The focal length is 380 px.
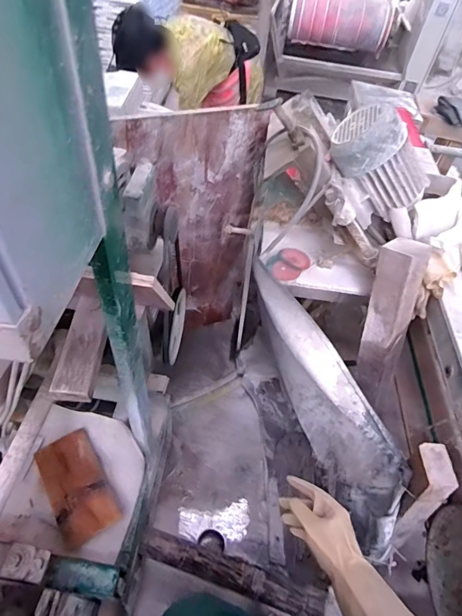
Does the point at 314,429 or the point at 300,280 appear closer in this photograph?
the point at 300,280

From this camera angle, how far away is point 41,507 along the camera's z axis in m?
0.82

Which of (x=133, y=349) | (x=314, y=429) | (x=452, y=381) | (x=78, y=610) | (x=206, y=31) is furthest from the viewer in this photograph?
(x=206, y=31)

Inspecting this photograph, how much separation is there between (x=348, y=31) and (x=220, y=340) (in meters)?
1.96

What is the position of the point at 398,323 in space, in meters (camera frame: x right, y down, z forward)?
(0.405, 0.037, 0.925)

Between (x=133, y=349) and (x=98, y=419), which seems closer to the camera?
(x=133, y=349)

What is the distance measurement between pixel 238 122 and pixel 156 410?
78.4cm

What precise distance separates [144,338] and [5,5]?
726 millimetres

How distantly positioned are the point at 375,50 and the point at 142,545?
2706mm

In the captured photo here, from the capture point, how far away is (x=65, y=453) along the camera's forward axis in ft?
2.88

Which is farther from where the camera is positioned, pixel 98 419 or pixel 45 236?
pixel 98 419

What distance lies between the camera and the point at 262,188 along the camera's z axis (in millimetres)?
1042

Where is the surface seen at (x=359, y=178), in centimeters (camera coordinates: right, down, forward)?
(28.0, -28.2, 83.2)

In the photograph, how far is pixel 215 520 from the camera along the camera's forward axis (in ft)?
4.01

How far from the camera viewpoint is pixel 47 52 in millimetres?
254

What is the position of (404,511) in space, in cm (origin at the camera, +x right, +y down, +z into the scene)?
(34.0, 39.9, 74.8)

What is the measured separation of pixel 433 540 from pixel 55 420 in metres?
0.91

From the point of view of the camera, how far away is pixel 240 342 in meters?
1.59

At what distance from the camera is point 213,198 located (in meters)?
1.17

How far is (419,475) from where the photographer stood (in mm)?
692

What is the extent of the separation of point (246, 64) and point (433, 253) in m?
1.25

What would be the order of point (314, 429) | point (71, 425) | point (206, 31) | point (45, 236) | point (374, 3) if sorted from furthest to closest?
point (374, 3) → point (206, 31) → point (314, 429) → point (71, 425) → point (45, 236)

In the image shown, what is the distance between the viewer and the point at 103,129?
0.35 meters
